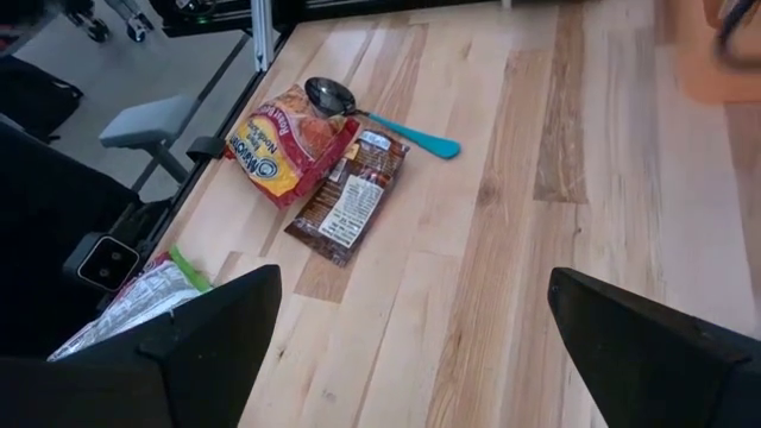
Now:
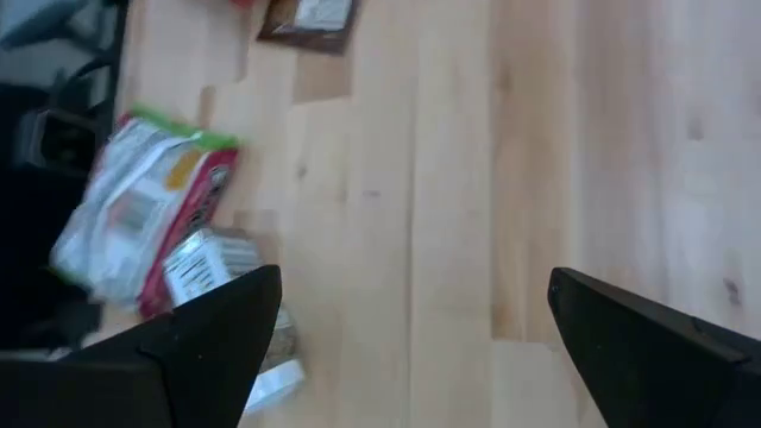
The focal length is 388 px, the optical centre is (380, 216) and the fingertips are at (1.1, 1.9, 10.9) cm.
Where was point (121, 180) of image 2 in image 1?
[134, 316]
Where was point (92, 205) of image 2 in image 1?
[101, 327]
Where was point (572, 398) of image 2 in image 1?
out of view
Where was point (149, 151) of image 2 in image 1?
[168, 297]
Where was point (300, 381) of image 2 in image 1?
out of view
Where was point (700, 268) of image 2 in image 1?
out of view
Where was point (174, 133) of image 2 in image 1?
[192, 284]
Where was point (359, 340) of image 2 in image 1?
out of view
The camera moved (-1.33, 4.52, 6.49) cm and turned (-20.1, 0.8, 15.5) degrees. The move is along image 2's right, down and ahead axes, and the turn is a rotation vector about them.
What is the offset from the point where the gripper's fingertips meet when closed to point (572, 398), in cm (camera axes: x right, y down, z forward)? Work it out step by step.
Match in image 1: out of view, so can't triangulate
Depth by eye: about 18.3 cm
Right of the camera = (x - centre x) * depth / focal length = (572 - 380) * 18.3 / 388 = 9.1 cm
Down from the camera = (y - centre y) * depth / focal length = (398 - 216) * 18.3 / 388 = 8.6 cm
Offset = (right, down, depth) - fingertips = (9.1, 8.6, 18.3) - (1.1, 1.9, 10.9) = (8.0, 6.7, 7.4) cm
Would the fingertips close on that exact spot? no
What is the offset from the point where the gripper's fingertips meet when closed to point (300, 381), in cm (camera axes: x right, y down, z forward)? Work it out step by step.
Match in image 1: out of view, so can't triangulate
Depth by eye: about 21.6 cm
Right of the camera = (x - centre x) * depth / focal length = (300 - 380) * 21.6 / 388 = -4.5 cm
Down from the camera = (y - centre y) * depth / focal length = (381 - 216) * 21.6 / 388 = 9.2 cm
Offset = (right, down, depth) - fingertips = (-4.5, 9.2, 21.6) - (1.1, 1.9, 10.9) = (-5.6, 7.3, 10.7) cm
Would the fingertips close on that exact spot? no
